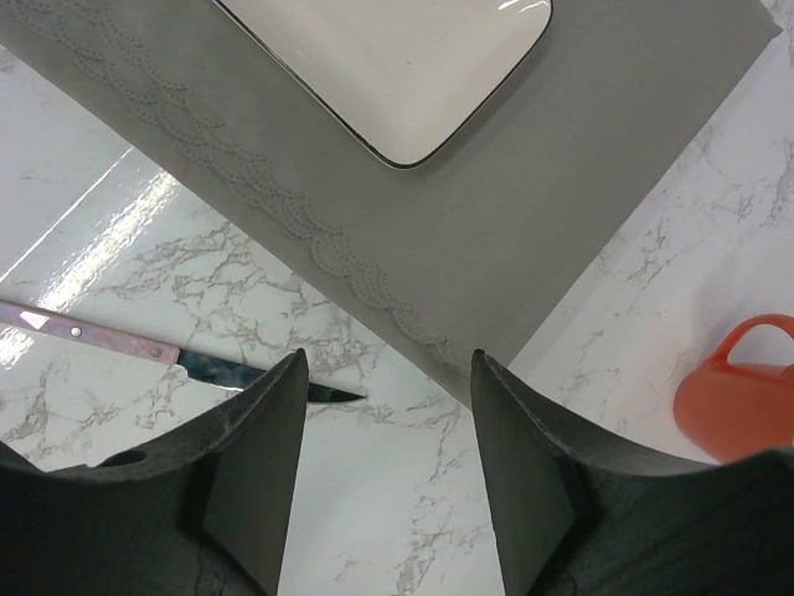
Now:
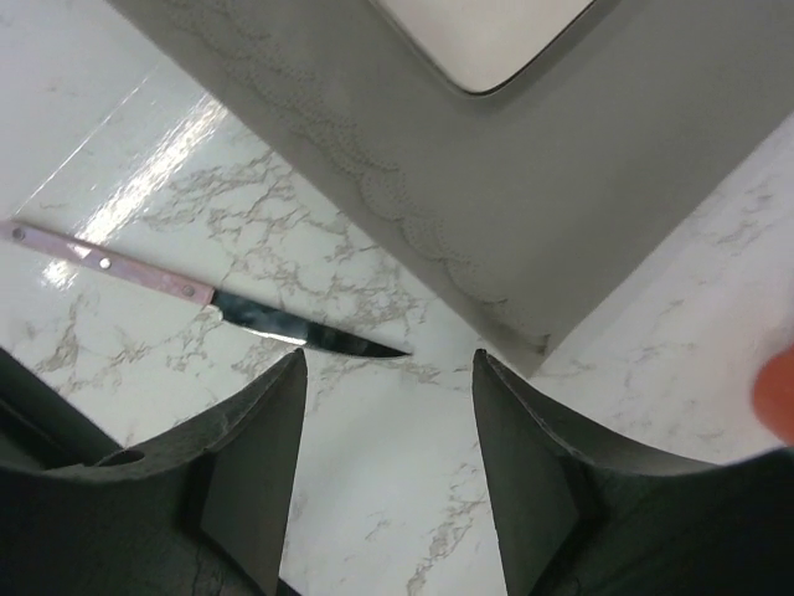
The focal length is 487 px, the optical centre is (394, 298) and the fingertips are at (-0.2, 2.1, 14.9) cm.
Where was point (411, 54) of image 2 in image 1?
[348, 135]
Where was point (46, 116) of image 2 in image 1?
[20, 201]
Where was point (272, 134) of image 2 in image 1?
[229, 208]
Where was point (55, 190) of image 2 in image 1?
[28, 268]
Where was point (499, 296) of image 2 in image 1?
[440, 338]
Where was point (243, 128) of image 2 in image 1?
[203, 204]
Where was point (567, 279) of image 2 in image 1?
[499, 319]
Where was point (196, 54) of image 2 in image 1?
[159, 142]
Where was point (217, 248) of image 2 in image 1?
[182, 311]
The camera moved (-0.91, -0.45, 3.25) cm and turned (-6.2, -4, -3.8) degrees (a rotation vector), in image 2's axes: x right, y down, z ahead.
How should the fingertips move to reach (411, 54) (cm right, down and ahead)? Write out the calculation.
Match in image 1: (348, 135)
Lens distortion: small
With the camera's turn undone = (348, 135) rotated by (6.2, 4, 3.8) degrees = (394, 73)
Parallax in y = 73 - 54 = 19 px
Pixels from centre = 73 - 298 = -225 px
Depth = (focal length · move down - pixels from centre · move ahead) / parallax = (487 · (-0.45) - (-225) · 3.25) / 19 = (-219.15 - (-731.25)) / 19 = 512.1 / 19 = 27.0 cm
Right of the camera ≈ 0.9 cm
Down from the camera ≈ -13.8 cm
Offset = (right, down, depth) - fingertips = (0.9, -13.8, 27.0) - (-0.2, 2.1, 14.9) = (1.1, -15.9, 12.1) cm
If I closed now, would that point be between the fingertips? no
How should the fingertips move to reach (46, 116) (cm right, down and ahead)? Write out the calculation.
Match in image 1: (20, 201)
Lens distortion: small
With the camera's turn undone = (20, 201) rotated by (6.2, 4, 3.8) degrees = (70, 128)
Parallax in x = 70 - 46 = 24 px
Pixels from centre = 70 - 394 = -324 px
Depth = (focal length · move right - pixels from centre · move ahead) / parallax = (487 · (-0.91) - (-324) · 3.25) / 24 = (-443.17 - (-1053)) / 24 = 609.83 / 24 = 25.4 cm
Right of the camera ≈ -18.5 cm
Down from the camera ≈ -9.6 cm
Offset = (right, down, depth) - fingertips = (-18.5, -9.6, 25.4) - (-0.2, 2.1, 14.9) = (-18.3, -11.7, 10.5) cm
If I closed now, would that point be between the fingertips? no
